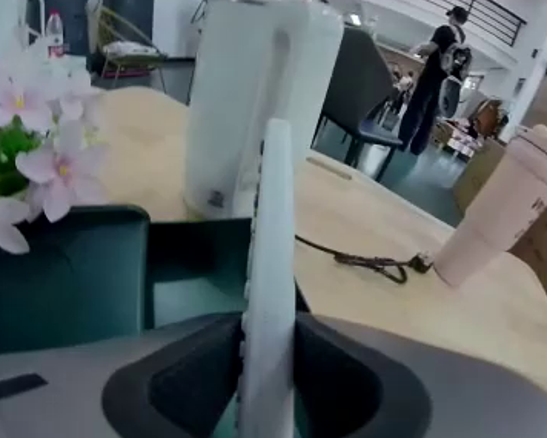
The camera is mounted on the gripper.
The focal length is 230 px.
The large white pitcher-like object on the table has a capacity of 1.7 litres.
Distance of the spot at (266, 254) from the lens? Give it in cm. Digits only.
11.0
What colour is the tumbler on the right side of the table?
The tumbler is pale pink.
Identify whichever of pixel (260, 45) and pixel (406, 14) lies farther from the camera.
pixel (406, 14)
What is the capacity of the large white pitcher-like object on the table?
Its capacity is 1.7 litres.
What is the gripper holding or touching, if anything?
A long white object with small teeth or bristles
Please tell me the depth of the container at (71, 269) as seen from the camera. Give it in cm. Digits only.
13.2
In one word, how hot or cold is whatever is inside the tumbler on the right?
Unknown
